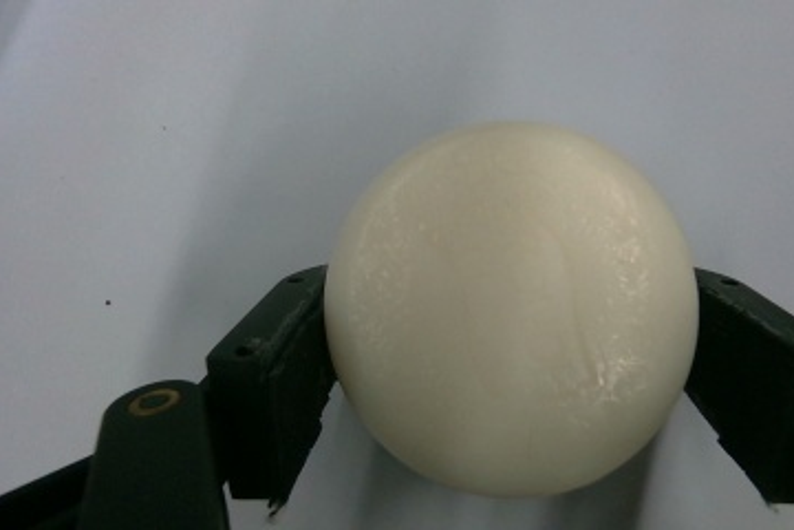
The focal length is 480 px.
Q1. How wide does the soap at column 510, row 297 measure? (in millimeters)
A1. 57

